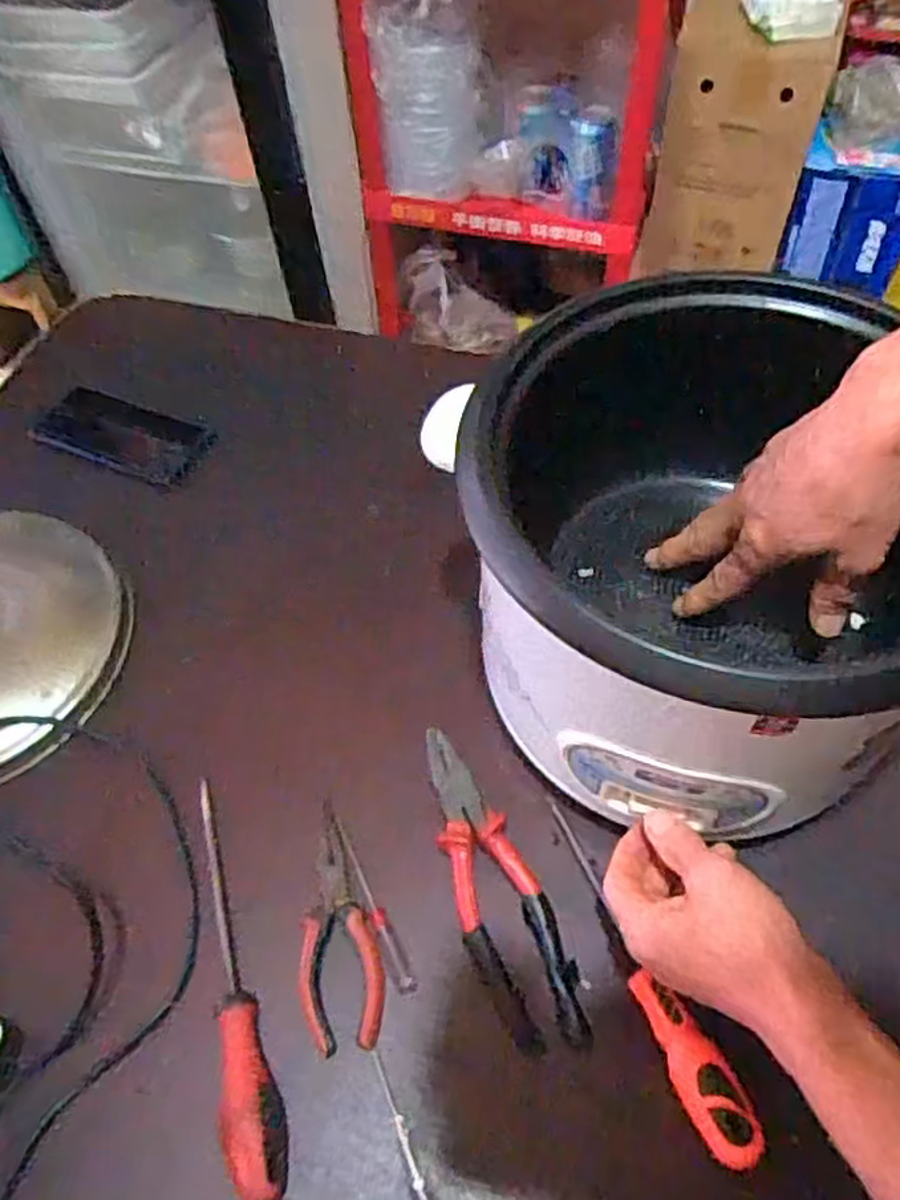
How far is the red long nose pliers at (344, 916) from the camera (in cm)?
54.9
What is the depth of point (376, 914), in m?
0.547
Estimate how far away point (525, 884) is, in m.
0.535
